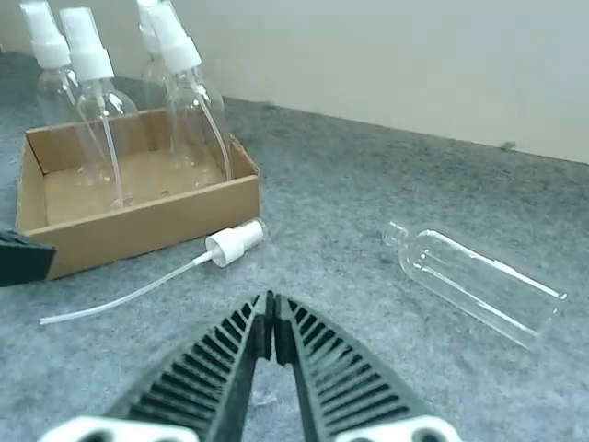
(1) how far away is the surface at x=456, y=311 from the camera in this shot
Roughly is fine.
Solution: Estimated at 0.26m.
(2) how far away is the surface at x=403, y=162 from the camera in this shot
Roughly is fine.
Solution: Estimated at 0.40m.
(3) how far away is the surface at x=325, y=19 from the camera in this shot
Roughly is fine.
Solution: Estimated at 0.41m.
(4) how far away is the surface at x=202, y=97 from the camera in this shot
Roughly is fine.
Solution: Estimated at 0.30m.
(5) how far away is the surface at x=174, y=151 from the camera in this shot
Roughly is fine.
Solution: Estimated at 0.36m.
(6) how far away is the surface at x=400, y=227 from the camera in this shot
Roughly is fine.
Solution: Estimated at 0.32m.
